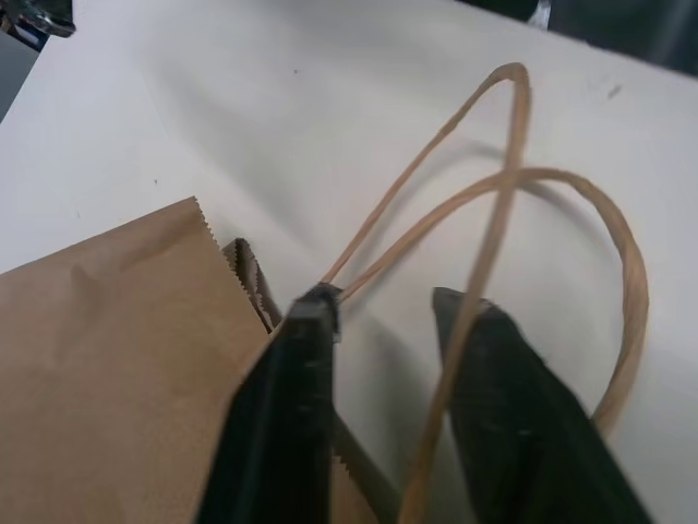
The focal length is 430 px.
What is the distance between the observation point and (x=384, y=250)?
13.6 centimetres

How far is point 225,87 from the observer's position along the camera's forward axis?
0.22 metres

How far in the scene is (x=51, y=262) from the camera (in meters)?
0.13

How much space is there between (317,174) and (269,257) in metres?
0.04

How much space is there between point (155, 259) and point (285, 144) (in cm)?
7.8

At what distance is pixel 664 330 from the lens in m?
0.09

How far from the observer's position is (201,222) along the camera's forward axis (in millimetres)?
128

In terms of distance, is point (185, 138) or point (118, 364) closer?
point (118, 364)

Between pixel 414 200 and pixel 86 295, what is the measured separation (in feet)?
0.33

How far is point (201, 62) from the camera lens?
23.5cm

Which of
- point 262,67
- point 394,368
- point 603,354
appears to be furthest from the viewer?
point 262,67

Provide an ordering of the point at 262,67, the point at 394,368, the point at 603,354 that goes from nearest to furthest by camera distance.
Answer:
the point at 603,354 → the point at 394,368 → the point at 262,67

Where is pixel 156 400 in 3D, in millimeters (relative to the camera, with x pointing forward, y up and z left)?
(112, -35, 50)

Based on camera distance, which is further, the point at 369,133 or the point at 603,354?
the point at 369,133

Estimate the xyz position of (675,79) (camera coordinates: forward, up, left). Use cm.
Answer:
(10.8, 4.7, -8.2)

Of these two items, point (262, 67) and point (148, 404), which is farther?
point (262, 67)

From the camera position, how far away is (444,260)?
124mm

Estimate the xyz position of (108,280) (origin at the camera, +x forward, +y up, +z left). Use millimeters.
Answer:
(124, -4, 69)

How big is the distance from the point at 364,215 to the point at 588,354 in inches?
3.05

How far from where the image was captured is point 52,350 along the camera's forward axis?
0.394 ft

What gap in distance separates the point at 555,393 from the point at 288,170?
0.439 ft

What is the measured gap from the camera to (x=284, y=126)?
0.18 m
